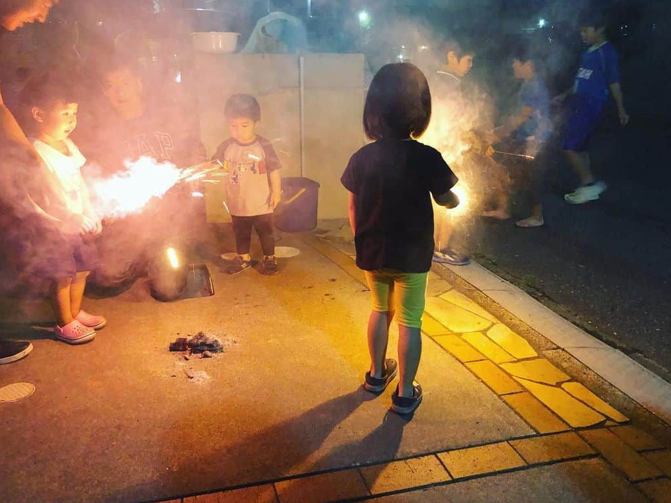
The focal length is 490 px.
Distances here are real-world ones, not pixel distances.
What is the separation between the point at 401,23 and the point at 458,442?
32406 millimetres

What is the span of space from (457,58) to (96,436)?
549 cm

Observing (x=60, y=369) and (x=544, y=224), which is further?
(x=544, y=224)

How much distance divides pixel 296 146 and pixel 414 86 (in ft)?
14.2

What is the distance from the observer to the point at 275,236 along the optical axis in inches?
254

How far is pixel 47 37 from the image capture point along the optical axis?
18.3 ft

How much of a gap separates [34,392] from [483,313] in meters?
3.63

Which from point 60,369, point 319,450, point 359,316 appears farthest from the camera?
point 359,316

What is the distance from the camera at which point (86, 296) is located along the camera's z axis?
4668 mm

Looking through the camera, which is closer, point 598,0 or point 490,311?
point 490,311

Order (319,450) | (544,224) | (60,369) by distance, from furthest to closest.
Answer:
(544,224) > (60,369) > (319,450)

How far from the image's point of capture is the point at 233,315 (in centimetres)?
435

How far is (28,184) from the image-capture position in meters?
3.57

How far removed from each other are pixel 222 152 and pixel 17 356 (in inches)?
103

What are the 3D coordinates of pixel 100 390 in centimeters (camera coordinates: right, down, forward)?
(-156, 92, 326)

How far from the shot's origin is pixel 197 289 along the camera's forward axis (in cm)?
486

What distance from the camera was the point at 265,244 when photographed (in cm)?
534

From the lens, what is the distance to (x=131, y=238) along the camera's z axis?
4950 mm

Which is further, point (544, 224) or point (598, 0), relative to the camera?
point (598, 0)

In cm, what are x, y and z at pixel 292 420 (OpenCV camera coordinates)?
(-27, 104, 302)

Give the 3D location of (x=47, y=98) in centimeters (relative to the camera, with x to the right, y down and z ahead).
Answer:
(-205, -109, 349)

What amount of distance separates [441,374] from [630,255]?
3.97 metres

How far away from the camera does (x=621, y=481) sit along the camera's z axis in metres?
2.63
